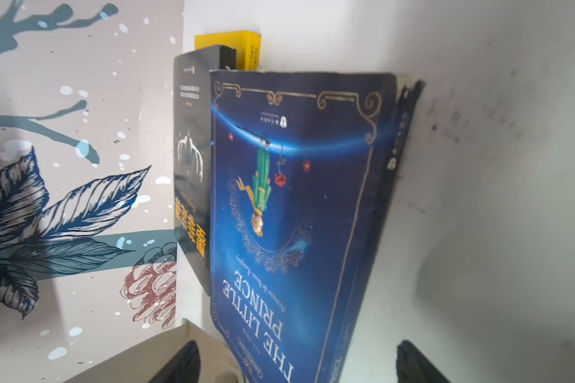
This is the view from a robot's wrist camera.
Operator: If the dark book at (193, 65) and the navy book at (309, 133) were packed in a box in reverse order from how the photo shows them, which side would the navy book at (309, 133) be on, right or left?
Robot: Left.
Operator: With only the camera's flash lighting them and equally reflective surfaces, which should I tell someone will look dimmer, the yellow book at (245, 41) or the navy book at (309, 133)?
Robot: The yellow book.
Operator: Which direction, right or left from the camera's perspective, does the dark book at (193, 65) travel if someone pushes it directly away from the navy book at (309, 133)?
Robot: Left.
Operator: With equal real widths, which would appear narrower in the image: the dark book at (193, 65) or the navy book at (309, 133)?
Robot: The dark book.
